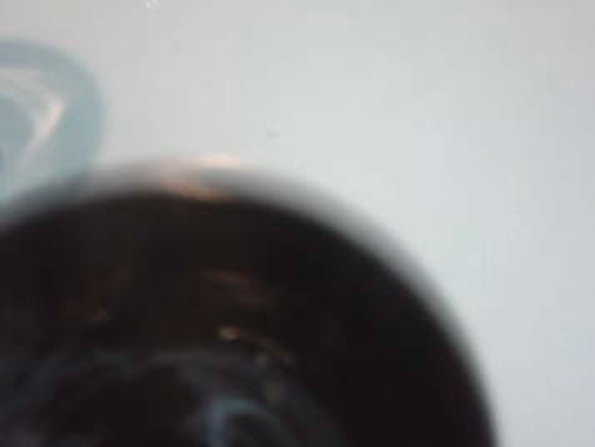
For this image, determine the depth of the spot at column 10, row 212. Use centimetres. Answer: 20.6 cm
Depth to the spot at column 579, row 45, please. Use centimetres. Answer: 22.9 cm
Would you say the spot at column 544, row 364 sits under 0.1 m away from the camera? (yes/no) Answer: No
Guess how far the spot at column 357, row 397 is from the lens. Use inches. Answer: 7.0 in
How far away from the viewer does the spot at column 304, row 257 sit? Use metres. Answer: 0.196 m
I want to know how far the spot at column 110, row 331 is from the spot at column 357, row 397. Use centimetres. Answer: 6.2 cm
